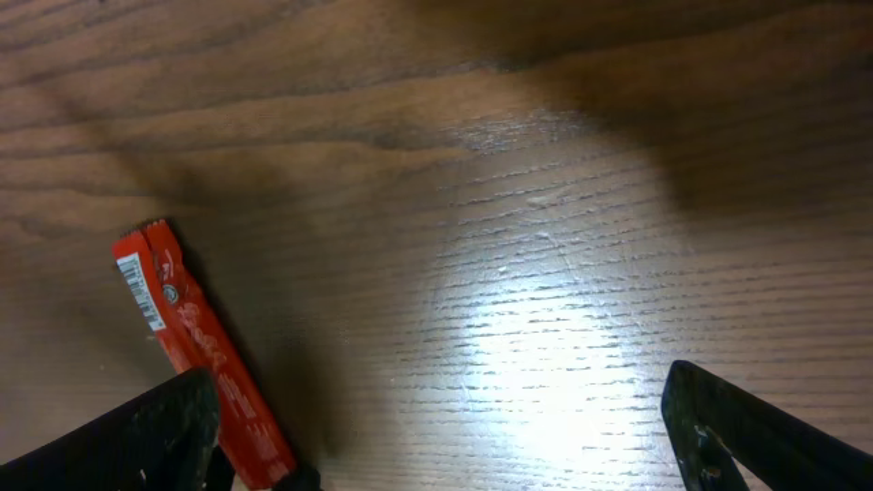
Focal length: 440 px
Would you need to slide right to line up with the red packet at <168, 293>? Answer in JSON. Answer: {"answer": false}
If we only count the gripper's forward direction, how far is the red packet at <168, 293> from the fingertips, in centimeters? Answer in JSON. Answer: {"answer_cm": 8}
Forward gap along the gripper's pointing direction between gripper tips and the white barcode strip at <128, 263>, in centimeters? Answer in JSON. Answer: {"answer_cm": 8}
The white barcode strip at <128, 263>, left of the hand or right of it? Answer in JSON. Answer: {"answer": "left"}
